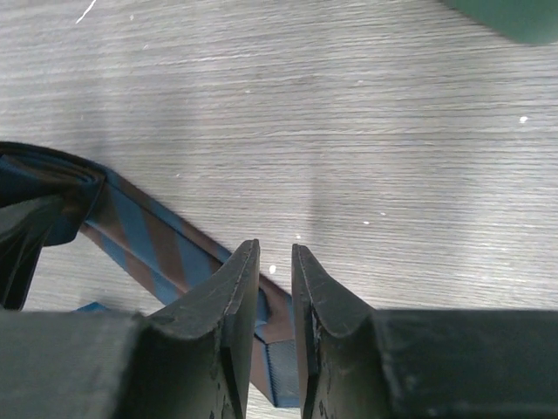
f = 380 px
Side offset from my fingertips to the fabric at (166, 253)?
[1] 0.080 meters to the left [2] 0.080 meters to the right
[1] 0.080 meters to the left
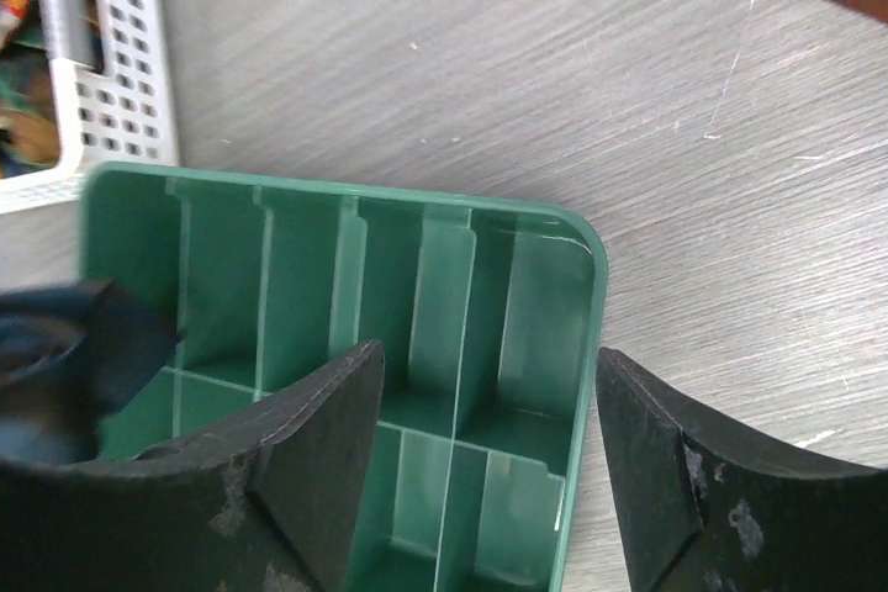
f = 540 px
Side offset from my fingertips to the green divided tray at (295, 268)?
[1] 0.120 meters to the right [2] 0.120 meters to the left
[2] 0.120 meters to the left
